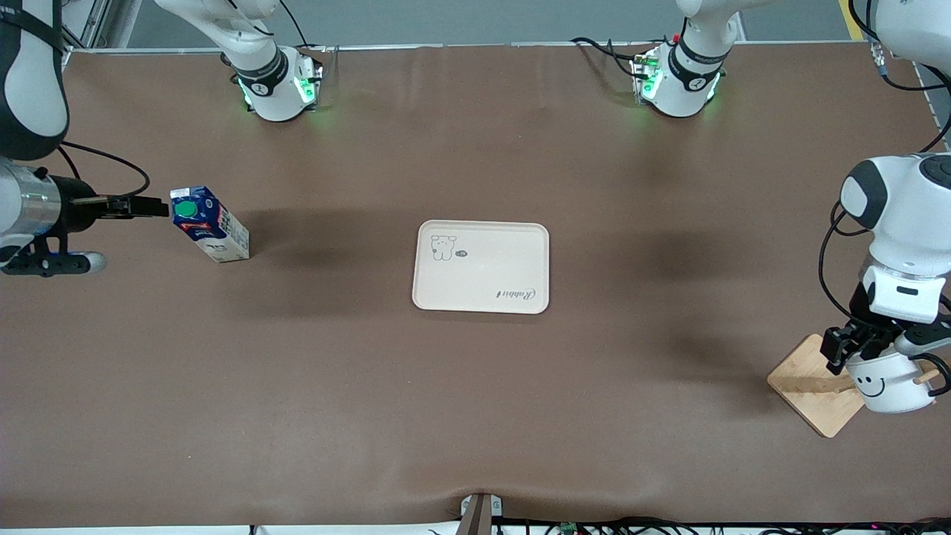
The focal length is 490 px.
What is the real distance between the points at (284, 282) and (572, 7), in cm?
208.7
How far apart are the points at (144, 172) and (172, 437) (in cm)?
67.2
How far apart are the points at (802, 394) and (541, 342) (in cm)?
54.0
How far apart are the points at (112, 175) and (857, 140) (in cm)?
188.9
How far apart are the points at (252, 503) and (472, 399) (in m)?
0.48
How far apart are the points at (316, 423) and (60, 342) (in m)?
0.62
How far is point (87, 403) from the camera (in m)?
1.04
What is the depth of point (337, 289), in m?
1.12
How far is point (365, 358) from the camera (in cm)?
106.4
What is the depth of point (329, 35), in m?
2.43
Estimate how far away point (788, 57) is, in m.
1.33
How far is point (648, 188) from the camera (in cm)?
119.4
